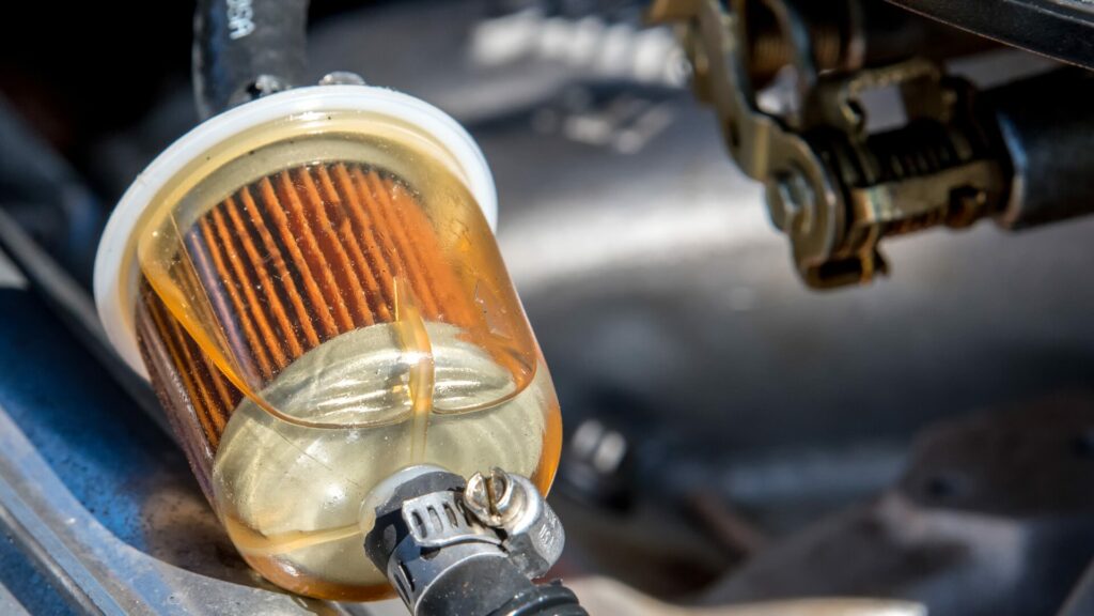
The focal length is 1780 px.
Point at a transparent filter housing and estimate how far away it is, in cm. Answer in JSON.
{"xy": [328, 333], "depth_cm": 22.0}
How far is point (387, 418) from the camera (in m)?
0.217
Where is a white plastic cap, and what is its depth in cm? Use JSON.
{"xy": [222, 132], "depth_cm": 22.7}
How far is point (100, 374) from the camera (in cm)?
27.0
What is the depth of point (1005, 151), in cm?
26.5
